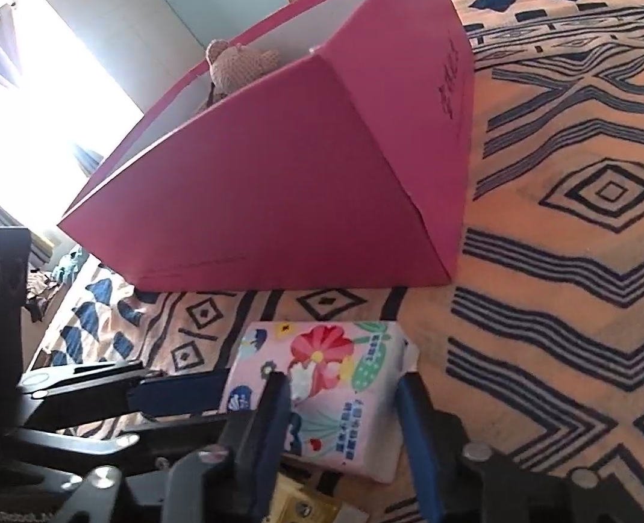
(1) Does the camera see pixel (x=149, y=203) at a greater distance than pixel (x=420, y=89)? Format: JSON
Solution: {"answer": true}
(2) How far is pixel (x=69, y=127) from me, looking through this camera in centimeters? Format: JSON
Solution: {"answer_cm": 205.6}
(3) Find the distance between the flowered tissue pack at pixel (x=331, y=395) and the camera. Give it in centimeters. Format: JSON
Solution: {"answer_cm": 11.7}
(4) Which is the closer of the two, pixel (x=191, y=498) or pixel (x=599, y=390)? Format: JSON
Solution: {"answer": "pixel (x=191, y=498)"}
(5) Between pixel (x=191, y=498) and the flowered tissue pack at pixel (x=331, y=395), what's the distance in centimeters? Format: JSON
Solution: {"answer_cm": 6.4}
